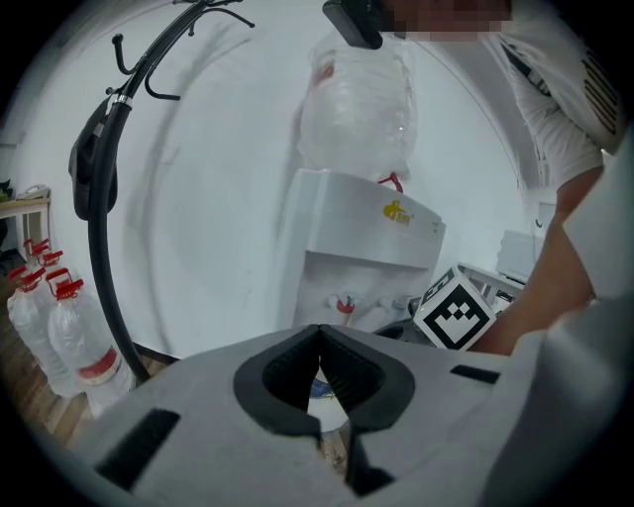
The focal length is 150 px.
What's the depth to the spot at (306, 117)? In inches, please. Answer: 10.1 in
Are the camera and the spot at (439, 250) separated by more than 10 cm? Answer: yes
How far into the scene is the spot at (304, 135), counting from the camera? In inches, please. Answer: 11.0 in
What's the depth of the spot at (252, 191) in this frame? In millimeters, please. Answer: 411 mm
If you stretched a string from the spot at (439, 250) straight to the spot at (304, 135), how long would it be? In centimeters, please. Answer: 38.3 cm
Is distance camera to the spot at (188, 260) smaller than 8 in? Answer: no
